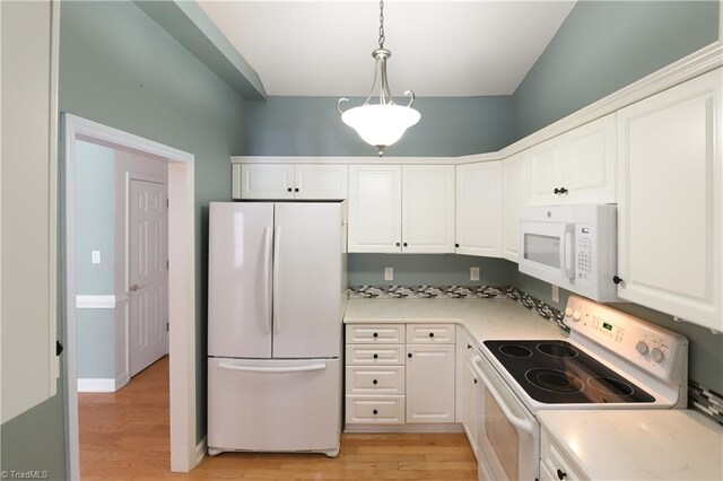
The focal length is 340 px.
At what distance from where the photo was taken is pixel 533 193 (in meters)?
2.05

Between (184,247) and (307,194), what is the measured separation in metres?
1.06

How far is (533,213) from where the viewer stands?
1882 millimetres

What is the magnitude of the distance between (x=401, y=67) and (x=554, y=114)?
1.16 metres

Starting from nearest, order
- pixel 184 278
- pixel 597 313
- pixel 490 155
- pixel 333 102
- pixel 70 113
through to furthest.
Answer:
1. pixel 70 113
2. pixel 597 313
3. pixel 184 278
4. pixel 490 155
5. pixel 333 102

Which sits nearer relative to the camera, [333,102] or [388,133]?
[388,133]

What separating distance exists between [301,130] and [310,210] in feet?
4.02

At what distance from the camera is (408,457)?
91.8 inches

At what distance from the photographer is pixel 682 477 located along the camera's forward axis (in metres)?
0.98

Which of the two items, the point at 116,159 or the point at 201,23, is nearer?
the point at 201,23

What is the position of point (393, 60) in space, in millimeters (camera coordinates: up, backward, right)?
(1345, -2512, 240)

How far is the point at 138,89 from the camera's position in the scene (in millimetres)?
1687

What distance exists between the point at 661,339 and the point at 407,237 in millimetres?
1774

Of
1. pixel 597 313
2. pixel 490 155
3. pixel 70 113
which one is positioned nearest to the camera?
pixel 70 113

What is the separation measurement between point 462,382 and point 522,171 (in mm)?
1562

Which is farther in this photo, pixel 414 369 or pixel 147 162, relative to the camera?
pixel 147 162

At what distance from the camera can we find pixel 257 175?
9.37 feet

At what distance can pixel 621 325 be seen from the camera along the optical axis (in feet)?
5.27

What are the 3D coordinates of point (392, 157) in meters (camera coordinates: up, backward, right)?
(0.70, -2.84, 0.26)

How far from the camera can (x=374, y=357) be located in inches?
99.6

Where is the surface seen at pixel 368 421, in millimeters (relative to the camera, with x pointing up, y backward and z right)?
(-1363, -2529, 55)

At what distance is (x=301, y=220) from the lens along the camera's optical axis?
7.50ft

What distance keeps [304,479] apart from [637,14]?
3127 mm
